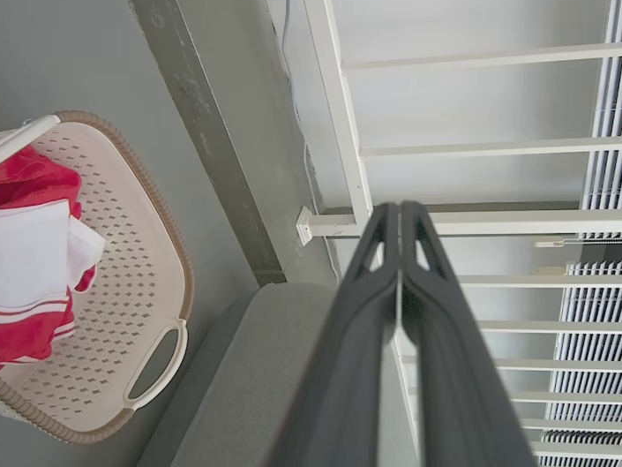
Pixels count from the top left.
distance from camera to pixel <67, 135> (centimeters):
46
sensor-to-pixel <251, 440> distance (centimeters):
60
distance camera to pixel <478, 85> (centimeters):
97
pixel <460, 244> z distance from camera (centimeters):
125
pixel <56, 0> distance from viewpoint (centimeters):
55
pixel <236, 438> camera depth (centimeters):
61
depth of pixel <617, 238> (centimeters):
95
